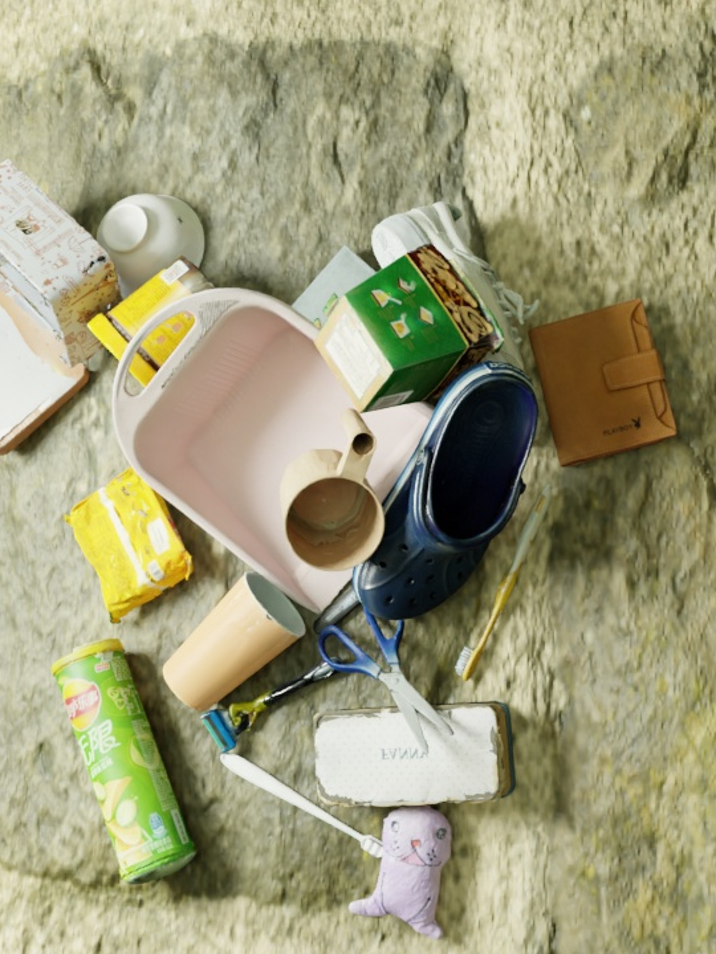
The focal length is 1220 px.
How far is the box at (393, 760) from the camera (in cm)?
106.2
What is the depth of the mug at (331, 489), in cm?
104.4
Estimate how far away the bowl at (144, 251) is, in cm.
122.7
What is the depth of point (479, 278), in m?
1.057
